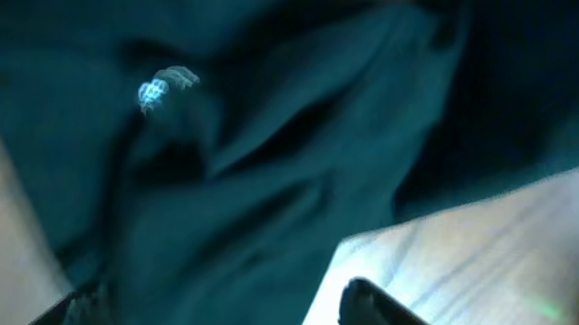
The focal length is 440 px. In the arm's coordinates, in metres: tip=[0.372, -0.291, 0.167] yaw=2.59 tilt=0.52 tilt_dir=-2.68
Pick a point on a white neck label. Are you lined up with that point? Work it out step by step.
White neck label: pixel (149, 94)
Going straight down, the gripper lands at: (145, 200)
Offset right in the picture ≈ 0.003 m
Offset up in the picture ≈ 0.060 m
Picture right, in the arm's axes = (cos(yaw), sin(yaw)) = (cos(2.59), sin(2.59)) = (-0.852, 0.524)
Picture up, in the arm's axes = (-sin(yaw), cos(yaw)) = (-0.524, -0.852)
Move = offset right × picture right + offset up × picture up = 0.003 × (-0.852, 0.524) + 0.060 × (-0.524, -0.852) = (-0.034, -0.050) m
New position = tip + move = (0.372, -0.291) + (-0.034, -0.050) = (0.338, -0.341) m
Length of the move = √((-0.034)² + (-0.050)²) = 0.060 m
Lined up (within 0.02 m)? 0.060 ≥ 0.02, so no
